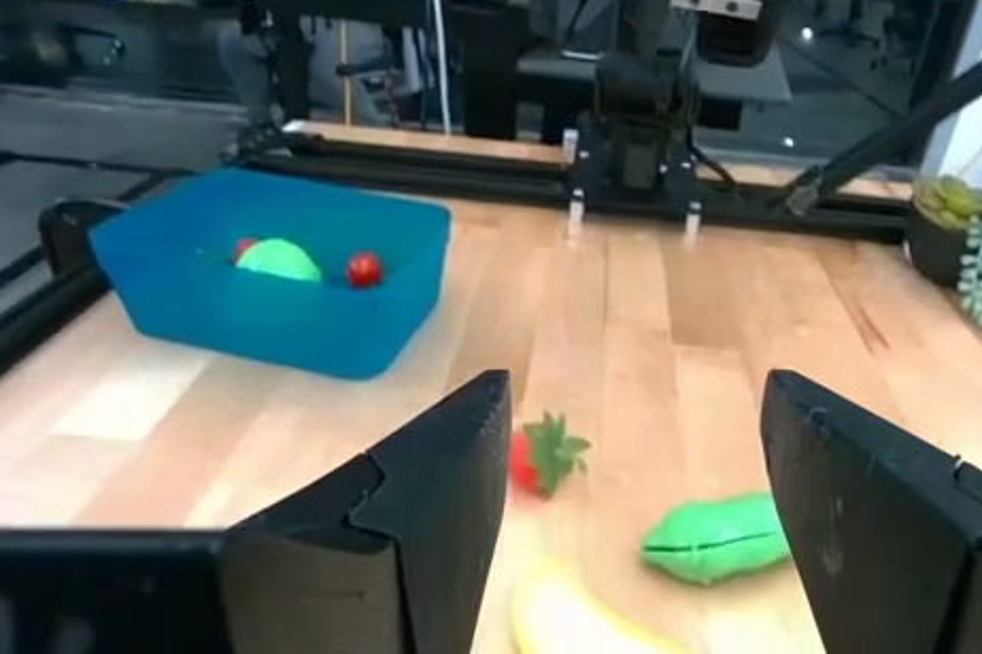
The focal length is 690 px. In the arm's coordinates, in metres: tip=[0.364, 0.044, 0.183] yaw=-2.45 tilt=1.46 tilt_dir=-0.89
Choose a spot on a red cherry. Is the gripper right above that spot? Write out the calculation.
Red cherry: pixel (366, 266)
Spot straight below the gripper: below the image
Error right in the image ≈ -0.148 m
Error up in the image ≈ 0.345 m
Image right, in the arm's axes = (cos(yaw), sin(yaw)) = (cos(-2.45), sin(-2.45)) = (-0.770, -0.638)
Image up, in the arm's axes = (-sin(yaw), cos(yaw)) = (0.638, -0.770)
Move = error right × image right + error up × image up = -0.148 × (-0.770, -0.638) + 0.345 × (0.638, -0.770) = (0.334, -0.171) m
New position = tip + move = (0.364, 0.044) + (0.334, -0.171) = (0.698, -0.127) m
Length of the move = √(0.334² + (-0.171)²) = 0.375 m
Lined up (within 0.02 m)? 0.375 ≥ 0.02, so no
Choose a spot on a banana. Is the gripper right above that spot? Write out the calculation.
Banana: pixel (568, 625)
Spot straight below the gripper: below the image
Error right in the image ≈ 0.000 m
Error up in the image ≈ 0.079 m
Image right, in the arm's axes = (cos(yaw), sin(yaw)) = (cos(-2.45), sin(-2.45)) = (-0.770, -0.638)
Image up, in the arm's axes = (-sin(yaw), cos(yaw)) = (0.638, -0.770)
Move = error right × image right + error up × image up = 0.000 × (-0.770, -0.638) + 0.079 × (0.638, -0.770) = (0.050, -0.061) m
New position = tip + move = (0.364, 0.044) + (0.050, -0.061) = (0.414, -0.017) m
Length of the move = √(0.050² + (-0.061)²) = 0.079 m
Lined up (within 0.02 m)? 0.079 ≥ 0.02, so no
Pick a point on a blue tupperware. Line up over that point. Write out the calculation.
Blue tupperware: pixel (328, 328)
Spot straight below the gripper: below the image
Error right in the image ≈ -0.140 m
Error up in the image ≈ 0.242 m
Image right, in the arm's axes = (cos(yaw), sin(yaw)) = (cos(-2.45), sin(-2.45)) = (-0.770, -0.638)
Image up, in the arm's axes = (-sin(yaw), cos(yaw)) = (0.638, -0.770)
Move = error right × image right + error up × image up = -0.140 × (-0.770, -0.638) + 0.242 × (0.638, -0.770) = (0.262, -0.097) m
New position = tip + move = (0.364, 0.044) + (0.262, -0.097) = (0.626, -0.053) m
Length of the move = √(0.262² + (-0.097)²) = 0.279 m
Lined up to begin with (within 0.02 m)? 0.279 ≥ 0.02, so no
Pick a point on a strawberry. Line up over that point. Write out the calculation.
Strawberry: pixel (545, 451)
Spot straight below the gripper: below the image
Error right in the image ≈ -0.013 m
Error up in the image ≈ 0.172 m
Image right, in the arm's axes = (cos(yaw), sin(yaw)) = (cos(-2.45), sin(-2.45)) = (-0.770, -0.638)
Image up, in the arm's axes = (-sin(yaw), cos(yaw)) = (0.638, -0.770)
Move = error right × image right + error up × image up = -0.013 × (-0.770, -0.638) + 0.172 × (0.638, -0.770) = (0.120, -0.124) m
New position = tip + move = (0.364, 0.044) + (0.120, -0.124) = (0.484, -0.080) m
Length of the move = √(0.120² + (-0.124)²) = 0.173 m
Lined up to begin with (within 0.02 m)? 0.173 ≥ 0.02, so no
